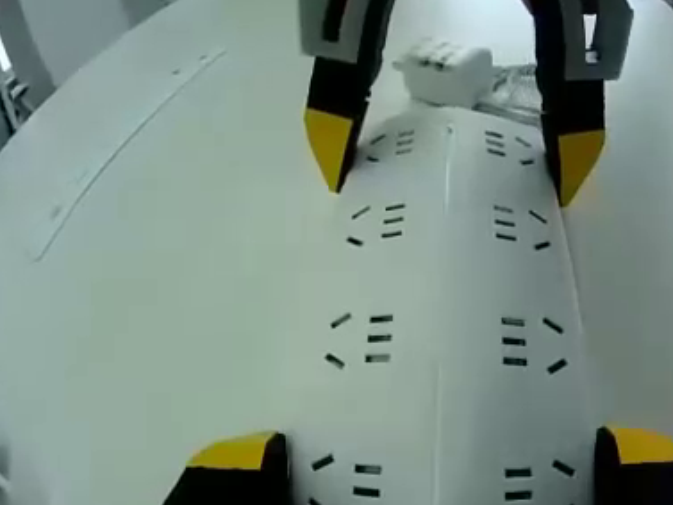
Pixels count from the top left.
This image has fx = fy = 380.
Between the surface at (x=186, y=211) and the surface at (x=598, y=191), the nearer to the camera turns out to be the surface at (x=598, y=191).
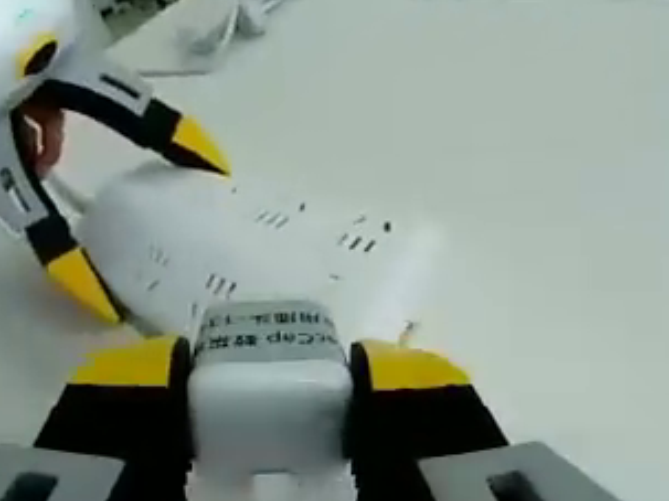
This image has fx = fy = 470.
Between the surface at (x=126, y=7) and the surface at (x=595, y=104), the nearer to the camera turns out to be the surface at (x=595, y=104).
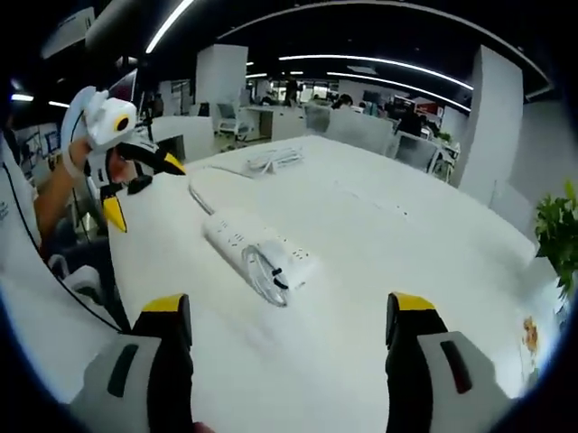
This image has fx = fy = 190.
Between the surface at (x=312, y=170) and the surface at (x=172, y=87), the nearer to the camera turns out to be the surface at (x=312, y=170).
